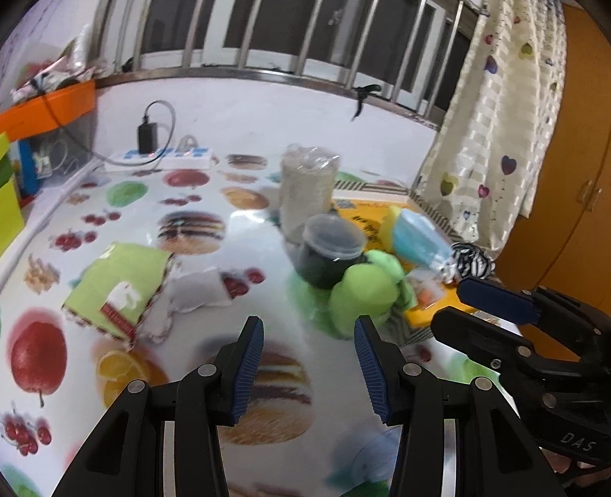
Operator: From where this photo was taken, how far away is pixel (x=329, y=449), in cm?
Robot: 14.3
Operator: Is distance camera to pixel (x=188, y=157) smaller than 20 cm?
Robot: no
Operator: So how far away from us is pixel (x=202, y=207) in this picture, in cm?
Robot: 35.9
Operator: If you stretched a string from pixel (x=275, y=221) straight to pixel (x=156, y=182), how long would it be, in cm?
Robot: 25.1
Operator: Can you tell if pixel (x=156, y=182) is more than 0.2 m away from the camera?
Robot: yes
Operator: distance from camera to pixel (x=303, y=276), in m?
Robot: 0.287
